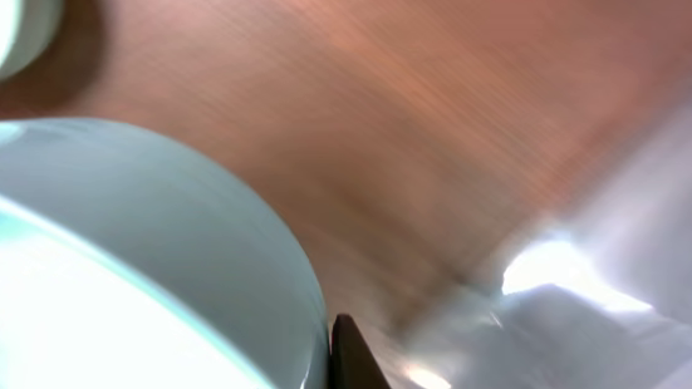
The surface at x=456, y=280 to the surface at x=294, y=153, how far? A rough figure will do. Reply in plain English. Estimated: 13 centimeters.
distance from camera to the surface at x=408, y=6? A rough figure will do. Reply in plain English. I'd estimate 21 centimeters.
Distance of the surface at x=456, y=280 from the lens? A rough figure will do. Reply in plain English. The camera is 27 centimeters from the surface at x=456, y=280.
the depth at the surface at x=392, y=68? A rough figure will do. Reply in plain English. Close to 22 centimeters.
